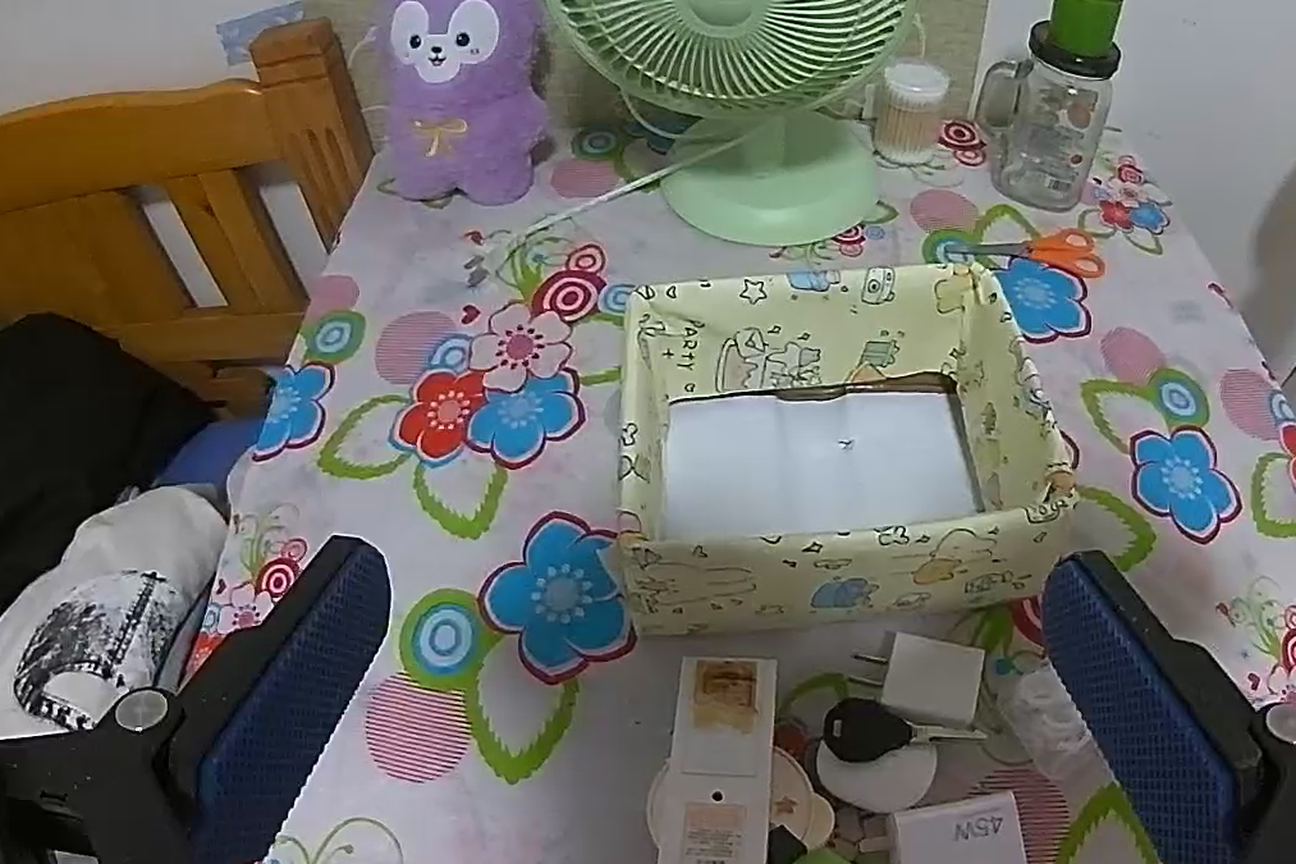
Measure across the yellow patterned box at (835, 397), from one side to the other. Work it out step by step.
Actual size ≈ 17.4 cm
Edge pixels: (825, 272), (854, 618)
Size in pixels = √((854 − 825)² + (618 − 272)²) = 347 px
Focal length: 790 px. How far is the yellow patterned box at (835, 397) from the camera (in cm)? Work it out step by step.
Depth = focal length × actual size / size in pixels = 790 × 17.4 / 347 = 39.6 cm
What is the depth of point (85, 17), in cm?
53.8
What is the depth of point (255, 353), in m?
0.818
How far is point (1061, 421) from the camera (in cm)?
45.4
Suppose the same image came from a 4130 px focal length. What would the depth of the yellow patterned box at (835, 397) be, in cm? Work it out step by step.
Depth = focal length × actual size / size in pixels = 4130 × 17.4 / 347 = 207.1 cm
